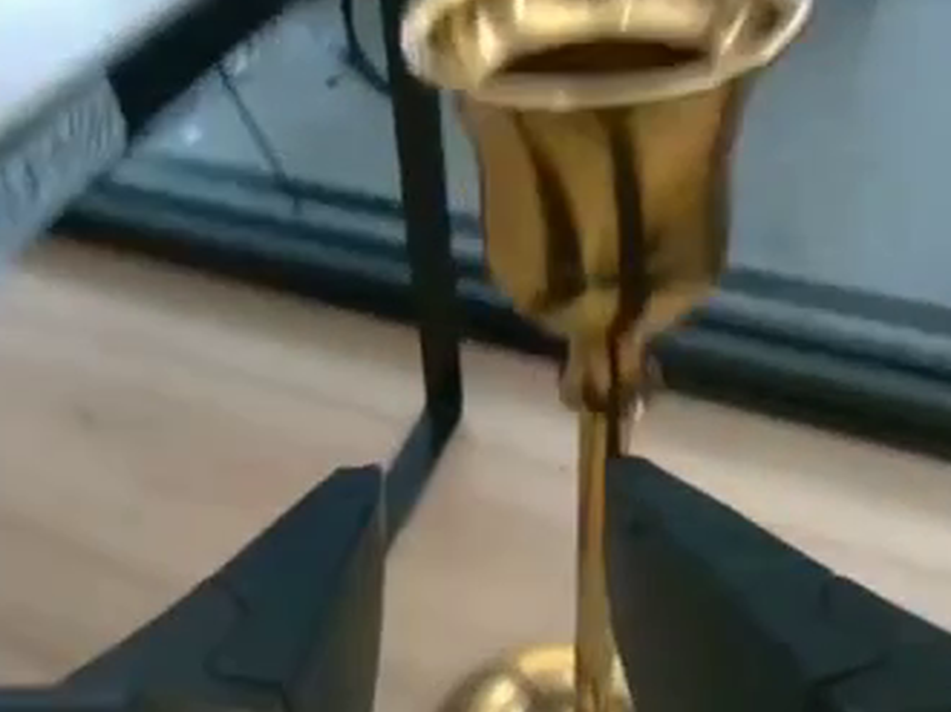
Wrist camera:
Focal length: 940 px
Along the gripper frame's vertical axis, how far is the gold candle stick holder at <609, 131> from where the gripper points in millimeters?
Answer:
Up 43 millimeters
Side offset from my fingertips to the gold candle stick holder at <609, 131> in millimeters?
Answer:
Right 7 millimeters
